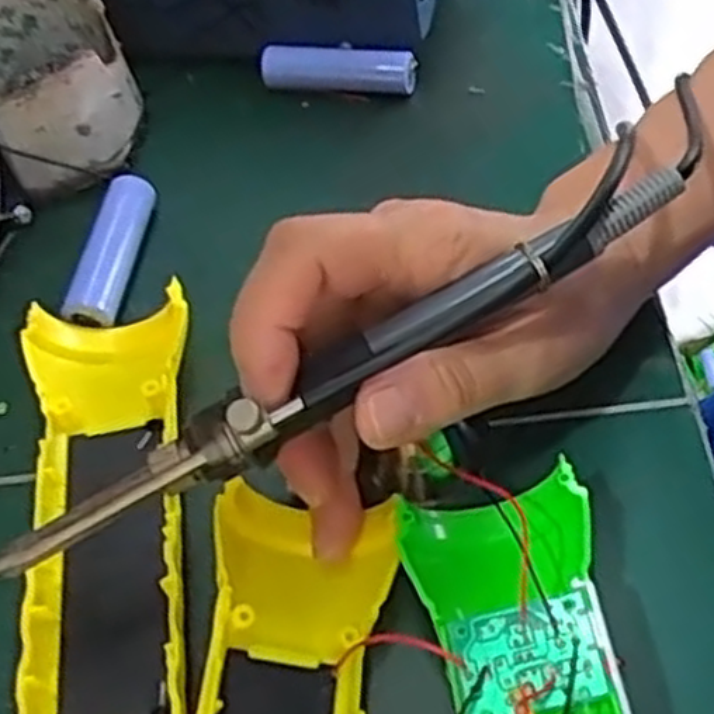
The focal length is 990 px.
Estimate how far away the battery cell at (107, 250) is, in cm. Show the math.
Edge pixels: (139, 176), (84, 325)
Actual span ≈ 6.0 cm
Span in the image = √((139 - 84)² + (325 - 176)²) = 159 px
Distance from the camera = focal length · actual span / span in the image = 990 · 6.0 / 159 = 37.4 cm
